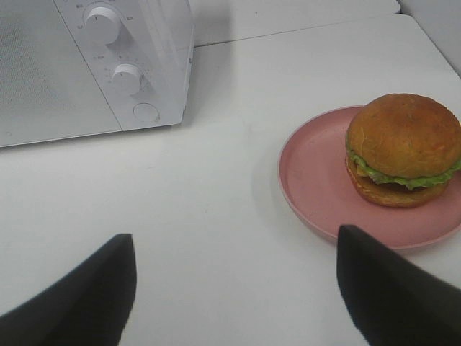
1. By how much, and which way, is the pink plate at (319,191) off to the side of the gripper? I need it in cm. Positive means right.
+10.6
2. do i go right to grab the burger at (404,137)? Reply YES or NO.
YES
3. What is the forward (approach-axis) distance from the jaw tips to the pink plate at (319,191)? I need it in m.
0.287
